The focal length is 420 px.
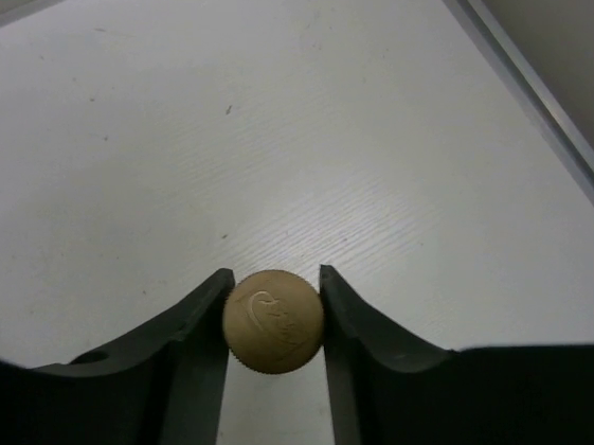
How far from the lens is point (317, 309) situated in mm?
111

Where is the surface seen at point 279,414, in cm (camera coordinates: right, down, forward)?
(-1.1, 11.4, 24.6)

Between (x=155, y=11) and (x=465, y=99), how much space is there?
240 mm

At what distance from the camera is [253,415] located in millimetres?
245

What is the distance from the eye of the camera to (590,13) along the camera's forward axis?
0.279 m

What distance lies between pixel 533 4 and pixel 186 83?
0.263 m

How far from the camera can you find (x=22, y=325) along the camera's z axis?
9.85 inches

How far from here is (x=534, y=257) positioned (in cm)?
27.6

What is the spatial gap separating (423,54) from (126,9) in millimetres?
225

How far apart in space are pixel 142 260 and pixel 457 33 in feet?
0.926

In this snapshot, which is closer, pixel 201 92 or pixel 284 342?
pixel 284 342

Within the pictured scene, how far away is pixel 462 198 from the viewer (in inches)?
11.17

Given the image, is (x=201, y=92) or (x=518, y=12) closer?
(x=201, y=92)

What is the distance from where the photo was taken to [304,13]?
1.034ft

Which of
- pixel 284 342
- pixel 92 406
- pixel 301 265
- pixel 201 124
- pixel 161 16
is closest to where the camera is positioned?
pixel 92 406

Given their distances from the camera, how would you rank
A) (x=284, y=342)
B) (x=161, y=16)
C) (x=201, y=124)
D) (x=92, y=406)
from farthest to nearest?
(x=161, y=16), (x=201, y=124), (x=284, y=342), (x=92, y=406)

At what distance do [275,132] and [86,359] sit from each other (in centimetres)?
23.5

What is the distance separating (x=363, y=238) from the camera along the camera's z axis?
274 millimetres

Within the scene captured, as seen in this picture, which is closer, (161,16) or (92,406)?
(92,406)

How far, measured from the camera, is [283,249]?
0.270 metres

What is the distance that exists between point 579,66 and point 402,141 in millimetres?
142

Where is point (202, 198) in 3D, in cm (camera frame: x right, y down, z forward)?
(-6.3, -1.6, 27.6)

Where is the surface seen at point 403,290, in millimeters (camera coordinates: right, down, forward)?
(68, 44, 267)
